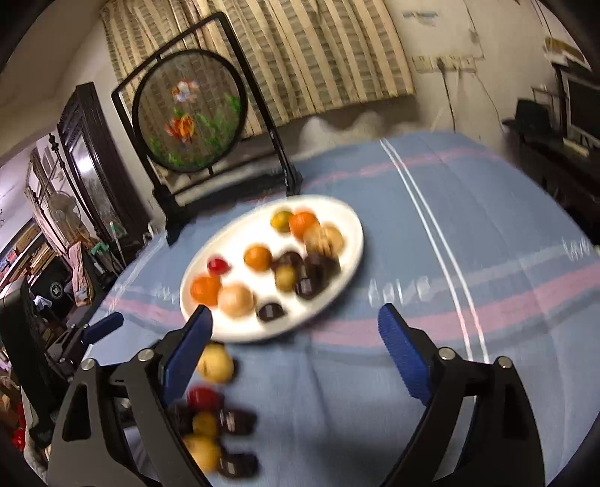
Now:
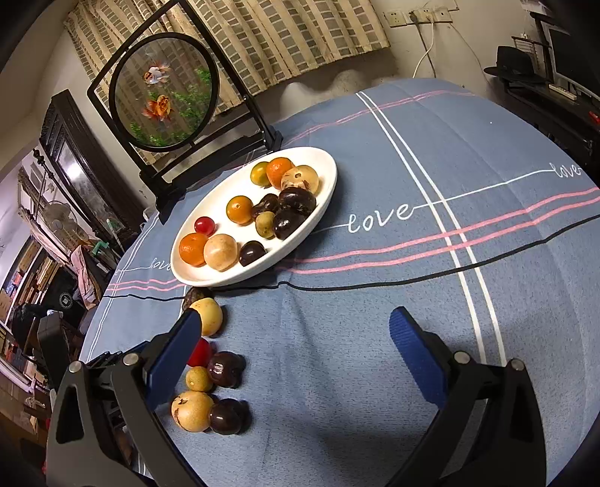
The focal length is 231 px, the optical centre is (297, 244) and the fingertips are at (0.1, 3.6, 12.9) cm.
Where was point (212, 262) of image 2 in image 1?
[225, 309]
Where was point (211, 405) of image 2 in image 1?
[219, 456]
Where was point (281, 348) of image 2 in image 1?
[296, 411]
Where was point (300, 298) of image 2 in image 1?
[317, 366]
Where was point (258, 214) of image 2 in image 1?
[278, 269]
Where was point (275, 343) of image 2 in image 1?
[289, 405]
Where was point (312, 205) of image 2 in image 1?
[335, 271]
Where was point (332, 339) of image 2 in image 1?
[347, 408]
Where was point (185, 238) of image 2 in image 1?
[197, 279]
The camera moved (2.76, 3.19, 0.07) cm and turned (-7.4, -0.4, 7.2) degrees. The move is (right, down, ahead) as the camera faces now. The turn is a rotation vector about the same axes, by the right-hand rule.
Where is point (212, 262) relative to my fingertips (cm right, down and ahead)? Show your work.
Same point in image 1: (225, 309)
Lens distortion: too large to triangulate
Depth by eye ≈ 24.8 cm
Right of the camera ≈ -9.6 cm
Down from the camera ≈ 2.0 cm
From the fingertips = (right, down, depth) − fingertips = (-9.6, 2.0, 24.8) − (0.1, 3.6, 12.9) = (-9.7, -1.6, 11.9) cm
Is that point where the fingertips would close? no
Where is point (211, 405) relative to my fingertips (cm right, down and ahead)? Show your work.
Same point in image 1: (219, 456)
Lens distortion: too large to triangulate
Depth by eye ≈ 14.3 cm
Right of the camera ≈ -6.9 cm
Down from the camera ≈ 13.0 cm
From the fingertips = (right, down, depth) − fingertips = (-6.9, 13.0, 14.3) − (0.1, 3.6, 12.9) = (-7.0, 9.4, 1.4) cm
Is that point where the fingertips would close? no
